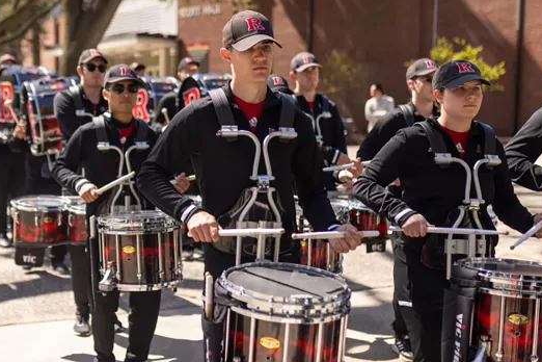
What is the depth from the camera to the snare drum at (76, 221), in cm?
542.6
